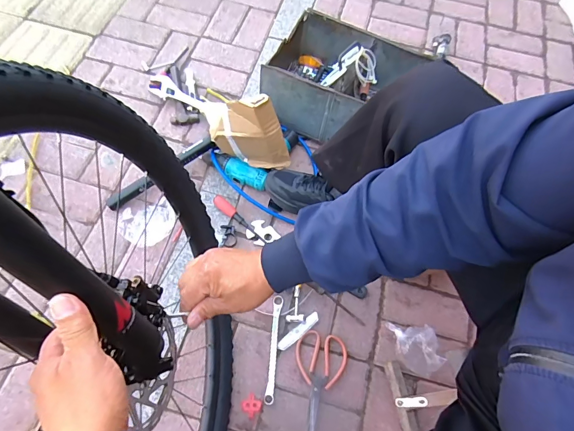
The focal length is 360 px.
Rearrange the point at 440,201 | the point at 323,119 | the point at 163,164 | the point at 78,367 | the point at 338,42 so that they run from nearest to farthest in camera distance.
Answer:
the point at 78,367, the point at 440,201, the point at 163,164, the point at 323,119, the point at 338,42

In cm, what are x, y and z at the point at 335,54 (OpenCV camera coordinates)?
(14.1, -46.7, 107.1)

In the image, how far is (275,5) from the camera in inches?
49.74

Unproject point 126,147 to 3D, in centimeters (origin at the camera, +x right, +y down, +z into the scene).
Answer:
(-22.3, -9.3, 50.4)

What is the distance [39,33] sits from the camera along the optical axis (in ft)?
3.54

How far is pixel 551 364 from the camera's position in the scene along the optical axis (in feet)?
0.77

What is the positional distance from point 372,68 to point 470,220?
2.502ft

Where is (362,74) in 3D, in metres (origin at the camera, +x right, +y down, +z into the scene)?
(0.200, -0.374, 0.978)

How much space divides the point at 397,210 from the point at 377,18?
1132 mm

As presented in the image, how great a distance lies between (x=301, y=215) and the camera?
43.1cm

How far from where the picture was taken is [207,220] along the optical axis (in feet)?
2.31

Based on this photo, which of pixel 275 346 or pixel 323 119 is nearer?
pixel 275 346

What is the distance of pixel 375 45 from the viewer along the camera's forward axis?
97.3cm

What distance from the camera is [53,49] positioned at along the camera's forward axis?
106.5 cm

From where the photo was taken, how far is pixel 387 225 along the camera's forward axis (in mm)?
371

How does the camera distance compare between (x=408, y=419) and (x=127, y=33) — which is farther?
(x=127, y=33)

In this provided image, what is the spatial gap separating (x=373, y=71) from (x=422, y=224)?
0.75 meters

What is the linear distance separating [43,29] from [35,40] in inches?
1.93

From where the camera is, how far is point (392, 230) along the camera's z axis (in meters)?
0.37

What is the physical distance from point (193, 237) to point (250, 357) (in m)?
0.29

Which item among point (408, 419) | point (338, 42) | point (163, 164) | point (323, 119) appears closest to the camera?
point (163, 164)

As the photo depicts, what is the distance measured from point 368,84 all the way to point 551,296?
87.2 centimetres

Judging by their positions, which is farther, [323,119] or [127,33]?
[127,33]
